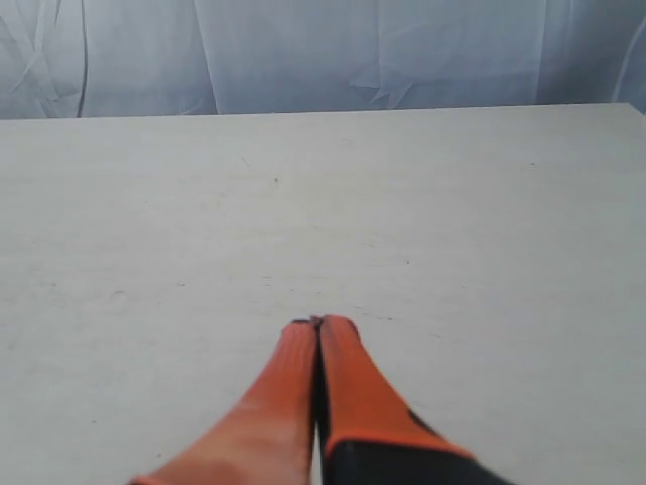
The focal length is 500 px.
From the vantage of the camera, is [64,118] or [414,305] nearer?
[414,305]

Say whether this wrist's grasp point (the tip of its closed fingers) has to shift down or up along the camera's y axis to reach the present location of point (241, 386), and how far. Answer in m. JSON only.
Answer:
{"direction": "down", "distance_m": 0.071}

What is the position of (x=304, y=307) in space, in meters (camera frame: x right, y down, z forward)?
(-0.013, 0.064, 0.366)

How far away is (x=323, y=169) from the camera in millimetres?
535

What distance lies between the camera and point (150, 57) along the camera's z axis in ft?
2.219

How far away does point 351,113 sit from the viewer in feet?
2.143

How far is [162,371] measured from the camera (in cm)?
32.5

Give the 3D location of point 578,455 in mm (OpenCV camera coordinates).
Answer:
(137, 124, 267)

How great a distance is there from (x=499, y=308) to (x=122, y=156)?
445 mm

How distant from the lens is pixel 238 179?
0.525 m

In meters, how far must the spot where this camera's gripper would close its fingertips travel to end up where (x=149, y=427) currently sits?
0.218

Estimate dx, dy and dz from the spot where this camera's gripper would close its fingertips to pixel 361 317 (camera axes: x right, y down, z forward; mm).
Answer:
(29, 37, 235)

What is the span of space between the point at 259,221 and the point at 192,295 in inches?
4.10

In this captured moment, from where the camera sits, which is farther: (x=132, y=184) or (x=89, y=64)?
(x=89, y=64)

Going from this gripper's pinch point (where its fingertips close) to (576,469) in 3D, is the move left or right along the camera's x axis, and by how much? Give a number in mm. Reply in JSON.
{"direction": "right", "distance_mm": 133}

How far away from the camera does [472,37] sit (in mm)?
641

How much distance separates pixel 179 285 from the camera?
0.394 metres

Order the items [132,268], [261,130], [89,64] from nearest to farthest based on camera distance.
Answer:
[132,268], [261,130], [89,64]

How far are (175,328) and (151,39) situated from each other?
18.00 inches

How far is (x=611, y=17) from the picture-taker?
619mm

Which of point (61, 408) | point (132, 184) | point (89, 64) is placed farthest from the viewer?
point (89, 64)

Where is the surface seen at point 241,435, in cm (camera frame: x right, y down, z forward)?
(-1.1, 3.0, 7.0)

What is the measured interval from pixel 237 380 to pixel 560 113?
51.4 cm

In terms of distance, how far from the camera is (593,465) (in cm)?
26.2

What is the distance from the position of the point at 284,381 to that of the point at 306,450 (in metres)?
0.020

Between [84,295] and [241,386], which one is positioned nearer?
[241,386]

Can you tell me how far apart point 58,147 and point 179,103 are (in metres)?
0.173
